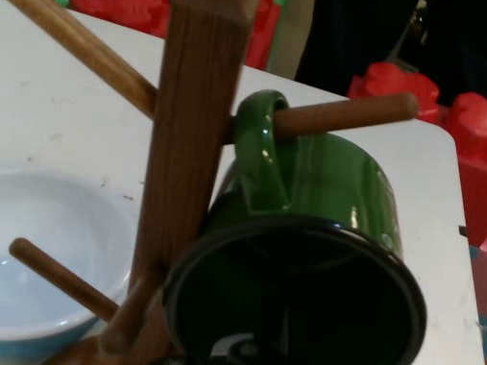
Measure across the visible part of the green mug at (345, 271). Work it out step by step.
Physical size ≈ 8.0 cm
Edges: (209, 214), (423, 304)
Size in pixels = sqrt((423 - 209)^2 + (304 - 214)^2) = 232 px
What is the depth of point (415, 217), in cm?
62.3
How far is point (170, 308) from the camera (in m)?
0.20
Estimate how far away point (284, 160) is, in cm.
19.9
